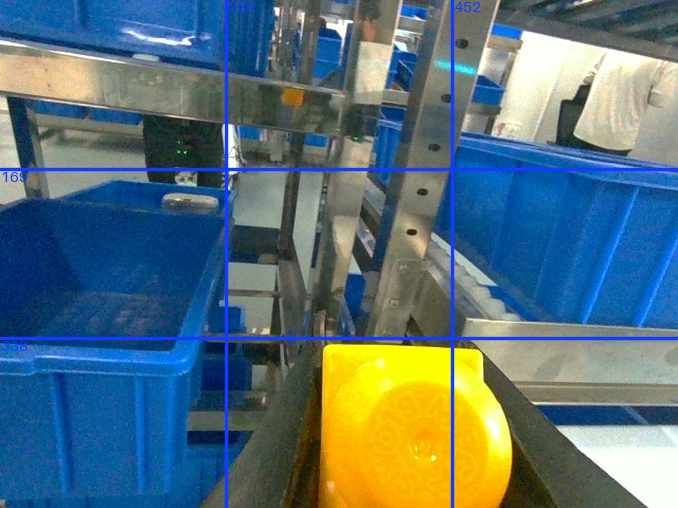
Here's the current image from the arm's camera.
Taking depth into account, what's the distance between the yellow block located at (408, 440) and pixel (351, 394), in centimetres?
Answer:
1.2 cm.
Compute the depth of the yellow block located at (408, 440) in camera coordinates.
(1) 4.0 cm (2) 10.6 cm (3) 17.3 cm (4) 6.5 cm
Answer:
(4) 6.5 cm
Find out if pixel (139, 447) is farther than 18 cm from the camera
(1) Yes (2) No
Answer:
(1) Yes
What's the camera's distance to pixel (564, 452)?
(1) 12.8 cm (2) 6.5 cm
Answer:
(2) 6.5 cm
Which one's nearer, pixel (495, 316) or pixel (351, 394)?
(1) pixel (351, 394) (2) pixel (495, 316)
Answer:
(1) pixel (351, 394)
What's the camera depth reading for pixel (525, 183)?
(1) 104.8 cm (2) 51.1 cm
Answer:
(2) 51.1 cm
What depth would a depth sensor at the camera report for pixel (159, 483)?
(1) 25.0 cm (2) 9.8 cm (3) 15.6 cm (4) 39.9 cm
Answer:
(4) 39.9 cm
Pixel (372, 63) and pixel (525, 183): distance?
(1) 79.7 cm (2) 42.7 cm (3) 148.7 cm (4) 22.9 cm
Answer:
(4) 22.9 cm
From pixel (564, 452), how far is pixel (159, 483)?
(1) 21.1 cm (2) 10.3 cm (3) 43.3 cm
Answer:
(3) 43.3 cm
